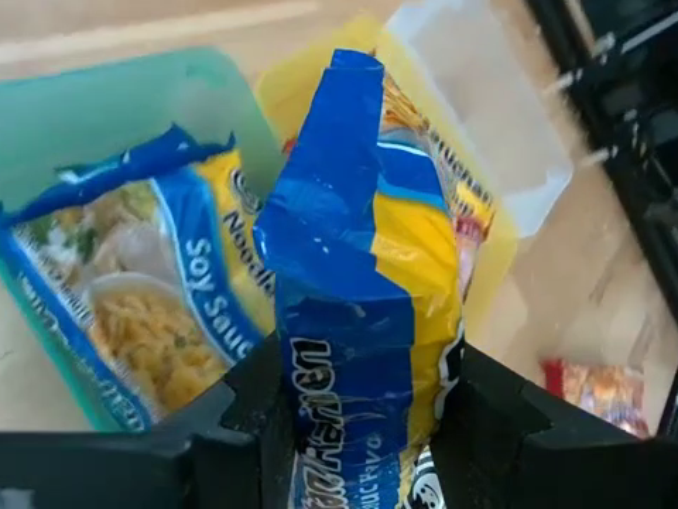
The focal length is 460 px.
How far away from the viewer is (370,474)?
88mm

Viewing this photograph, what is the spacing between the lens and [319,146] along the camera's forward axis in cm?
8.7

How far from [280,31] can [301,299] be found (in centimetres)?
32.3

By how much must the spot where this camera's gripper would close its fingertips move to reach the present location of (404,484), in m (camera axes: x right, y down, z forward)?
(0.009, 0.026, -0.017)

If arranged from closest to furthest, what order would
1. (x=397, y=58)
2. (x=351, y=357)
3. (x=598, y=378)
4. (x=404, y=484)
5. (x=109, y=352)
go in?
(x=351, y=357) < (x=404, y=484) < (x=109, y=352) < (x=397, y=58) < (x=598, y=378)

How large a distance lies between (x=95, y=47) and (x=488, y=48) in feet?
1.365

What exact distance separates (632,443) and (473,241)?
250mm

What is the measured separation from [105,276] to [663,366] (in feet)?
2.291

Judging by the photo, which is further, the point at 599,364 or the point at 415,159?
the point at 599,364

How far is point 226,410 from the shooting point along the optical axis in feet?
0.206

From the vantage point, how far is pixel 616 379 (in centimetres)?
45.2

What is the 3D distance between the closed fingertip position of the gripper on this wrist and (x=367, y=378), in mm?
38

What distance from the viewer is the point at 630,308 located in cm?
59.7

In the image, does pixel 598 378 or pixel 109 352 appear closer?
pixel 109 352

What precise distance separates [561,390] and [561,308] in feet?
0.335

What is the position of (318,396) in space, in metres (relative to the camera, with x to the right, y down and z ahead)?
(-0.003, 0.023, 0.074)

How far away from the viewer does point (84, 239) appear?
159 mm

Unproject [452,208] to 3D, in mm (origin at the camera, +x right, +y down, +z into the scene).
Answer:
(68, -28, 282)

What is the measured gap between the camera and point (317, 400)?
0.246 feet

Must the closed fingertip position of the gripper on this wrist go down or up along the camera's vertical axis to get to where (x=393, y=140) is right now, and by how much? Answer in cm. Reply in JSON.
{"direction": "up", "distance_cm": 4.3}

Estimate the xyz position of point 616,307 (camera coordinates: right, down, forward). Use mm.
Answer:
(338, 65, 573)

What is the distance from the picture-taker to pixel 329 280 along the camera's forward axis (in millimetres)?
64

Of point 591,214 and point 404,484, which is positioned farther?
point 591,214

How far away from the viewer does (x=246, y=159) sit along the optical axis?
0.711 ft

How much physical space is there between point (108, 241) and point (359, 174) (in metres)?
0.121

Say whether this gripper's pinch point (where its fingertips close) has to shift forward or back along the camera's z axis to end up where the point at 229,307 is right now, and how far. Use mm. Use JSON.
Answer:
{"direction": "forward", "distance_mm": 68}

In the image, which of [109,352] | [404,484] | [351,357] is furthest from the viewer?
[109,352]
